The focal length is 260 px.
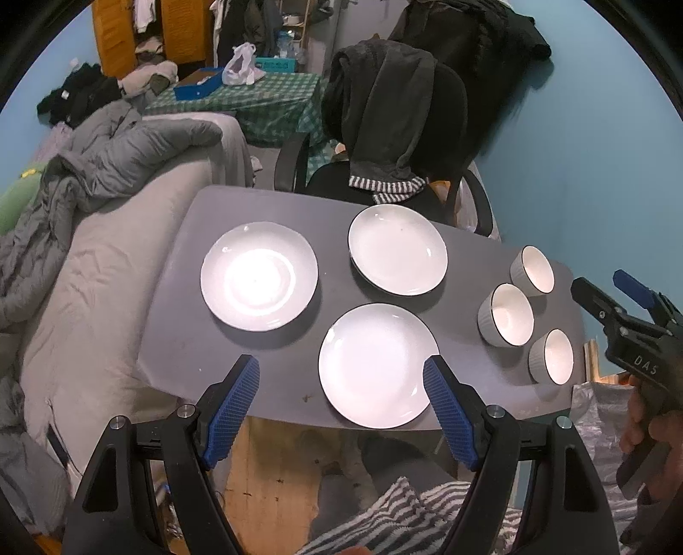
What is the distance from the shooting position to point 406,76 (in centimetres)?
55.9

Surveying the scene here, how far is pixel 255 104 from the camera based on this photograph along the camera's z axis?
1.159 m

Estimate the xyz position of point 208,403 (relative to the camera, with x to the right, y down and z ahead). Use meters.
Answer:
(-0.046, 0.040, 0.077)

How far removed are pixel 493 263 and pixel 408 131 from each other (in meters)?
0.508

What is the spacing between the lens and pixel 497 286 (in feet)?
1.260

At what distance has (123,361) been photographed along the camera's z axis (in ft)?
1.702

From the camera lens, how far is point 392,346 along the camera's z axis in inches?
14.49

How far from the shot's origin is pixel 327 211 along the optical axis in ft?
1.509

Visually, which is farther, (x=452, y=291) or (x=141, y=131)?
(x=141, y=131)

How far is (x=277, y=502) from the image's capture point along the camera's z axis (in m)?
0.752

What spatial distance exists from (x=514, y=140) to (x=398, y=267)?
896mm

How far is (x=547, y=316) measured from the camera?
463 millimetres

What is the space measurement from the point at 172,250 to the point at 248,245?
5.68 inches

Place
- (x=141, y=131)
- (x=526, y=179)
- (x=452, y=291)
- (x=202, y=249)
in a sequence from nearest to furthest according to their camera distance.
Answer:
1. (x=202, y=249)
2. (x=452, y=291)
3. (x=141, y=131)
4. (x=526, y=179)

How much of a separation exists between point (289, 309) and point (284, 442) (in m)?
0.748

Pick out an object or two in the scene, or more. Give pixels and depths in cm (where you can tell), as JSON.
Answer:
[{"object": "grey table", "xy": [192, 299], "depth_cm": 36.0}, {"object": "blue wall", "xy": [598, 150]}, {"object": "black office chair", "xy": [449, 117], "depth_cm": 63.6}]

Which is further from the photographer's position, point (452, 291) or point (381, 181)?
point (381, 181)

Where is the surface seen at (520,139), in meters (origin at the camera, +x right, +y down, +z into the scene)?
(0.706, -0.585, 0.729)
